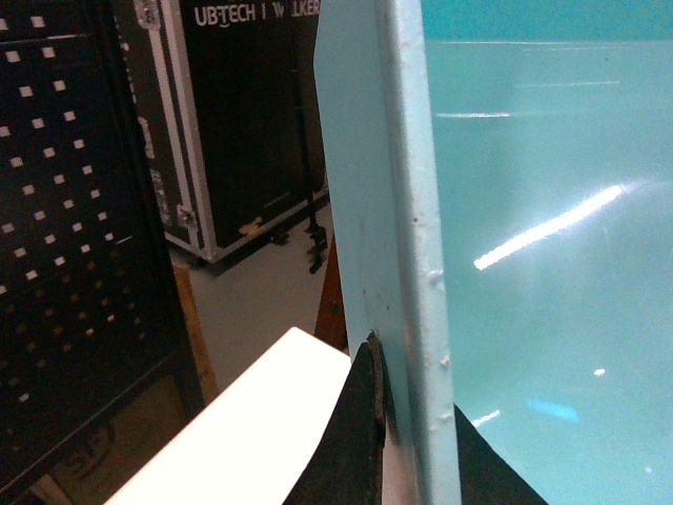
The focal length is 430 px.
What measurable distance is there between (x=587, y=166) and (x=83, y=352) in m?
0.756

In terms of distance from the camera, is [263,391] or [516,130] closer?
[516,130]

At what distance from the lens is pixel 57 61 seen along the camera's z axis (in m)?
0.516

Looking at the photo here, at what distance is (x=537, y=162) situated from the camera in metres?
0.167

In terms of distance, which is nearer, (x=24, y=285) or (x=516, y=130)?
(x=516, y=130)

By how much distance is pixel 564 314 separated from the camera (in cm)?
17.3

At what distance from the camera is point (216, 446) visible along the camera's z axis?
0.484 meters

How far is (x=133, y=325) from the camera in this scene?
0.752 meters

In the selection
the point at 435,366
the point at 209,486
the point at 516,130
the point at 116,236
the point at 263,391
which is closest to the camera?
the point at 435,366

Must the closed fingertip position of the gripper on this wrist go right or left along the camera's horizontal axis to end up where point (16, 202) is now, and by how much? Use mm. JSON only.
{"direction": "left", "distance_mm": 425}

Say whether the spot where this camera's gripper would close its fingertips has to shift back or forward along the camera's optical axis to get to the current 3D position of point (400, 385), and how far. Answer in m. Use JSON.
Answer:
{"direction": "back", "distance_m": 0.026}

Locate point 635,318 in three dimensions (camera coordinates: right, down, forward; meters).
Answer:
(0.121, 0.023, 0.180)

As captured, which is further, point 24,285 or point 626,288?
point 24,285

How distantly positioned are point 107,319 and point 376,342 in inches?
28.91

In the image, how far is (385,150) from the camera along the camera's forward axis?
0.066 metres

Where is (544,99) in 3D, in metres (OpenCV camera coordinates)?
(0.077, -0.065, 0.168)

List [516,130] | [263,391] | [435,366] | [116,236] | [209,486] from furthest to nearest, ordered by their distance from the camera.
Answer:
[116,236] > [263,391] > [209,486] > [516,130] > [435,366]

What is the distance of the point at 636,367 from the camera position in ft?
0.580

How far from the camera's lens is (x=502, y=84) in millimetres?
162

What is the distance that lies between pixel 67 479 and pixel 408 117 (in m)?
0.984

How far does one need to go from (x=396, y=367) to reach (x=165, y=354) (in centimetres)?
86.1

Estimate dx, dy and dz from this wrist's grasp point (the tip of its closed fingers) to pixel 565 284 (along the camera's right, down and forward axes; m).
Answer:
(0.080, -0.014, 0.073)

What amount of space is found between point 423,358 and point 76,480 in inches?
38.83

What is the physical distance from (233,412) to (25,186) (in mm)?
388

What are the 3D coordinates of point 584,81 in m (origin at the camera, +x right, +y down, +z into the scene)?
(0.096, -0.075, 0.174)

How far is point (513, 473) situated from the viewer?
0.065m

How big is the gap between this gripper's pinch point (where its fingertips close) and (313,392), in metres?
0.480
